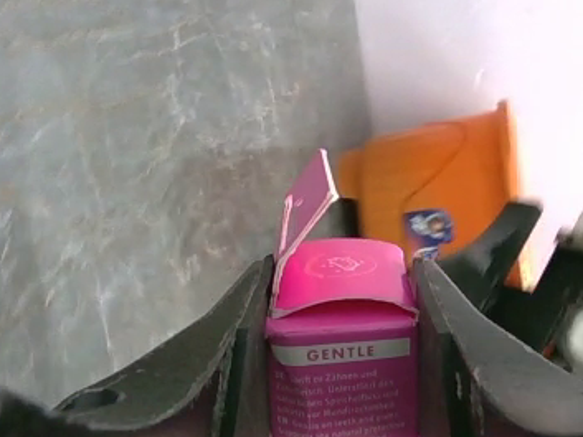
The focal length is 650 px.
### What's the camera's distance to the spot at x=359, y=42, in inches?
31.3 inches

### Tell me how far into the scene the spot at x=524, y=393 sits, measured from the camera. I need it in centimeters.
7.4 centimeters

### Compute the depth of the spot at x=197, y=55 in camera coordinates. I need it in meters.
0.385 meters

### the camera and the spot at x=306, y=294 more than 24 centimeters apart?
no

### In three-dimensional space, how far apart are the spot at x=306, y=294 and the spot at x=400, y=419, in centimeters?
3.0 centimeters

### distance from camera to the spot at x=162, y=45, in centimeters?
34.9 centimeters

